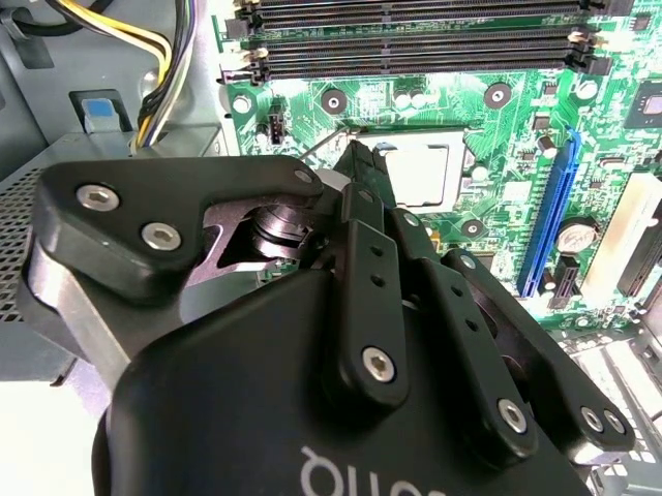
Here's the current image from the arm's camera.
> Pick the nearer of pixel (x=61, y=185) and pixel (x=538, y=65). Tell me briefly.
Pixel (x=61, y=185) is nearer.
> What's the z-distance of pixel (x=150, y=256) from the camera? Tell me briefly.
Around 0.069 m.
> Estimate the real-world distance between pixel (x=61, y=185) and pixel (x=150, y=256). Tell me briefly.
Straight line: 0.021 m.
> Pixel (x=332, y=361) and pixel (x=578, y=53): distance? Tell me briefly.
Approximately 0.169 m.
